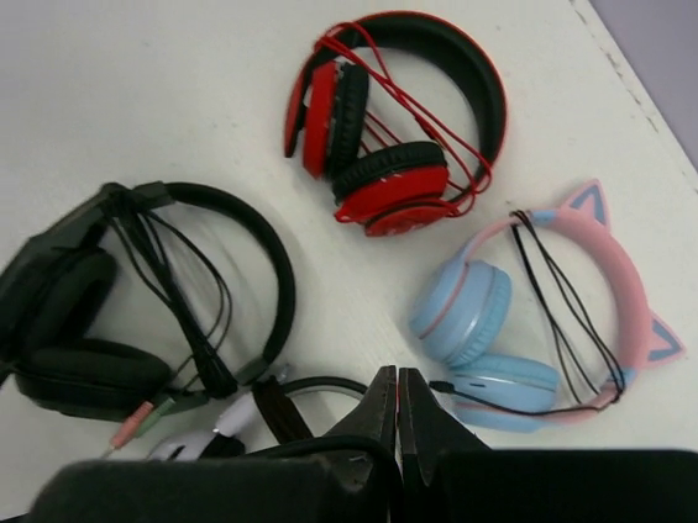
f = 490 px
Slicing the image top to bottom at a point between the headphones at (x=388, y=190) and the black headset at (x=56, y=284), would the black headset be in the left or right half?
Left

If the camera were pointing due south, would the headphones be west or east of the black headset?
West

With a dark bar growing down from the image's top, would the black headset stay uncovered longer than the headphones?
Yes

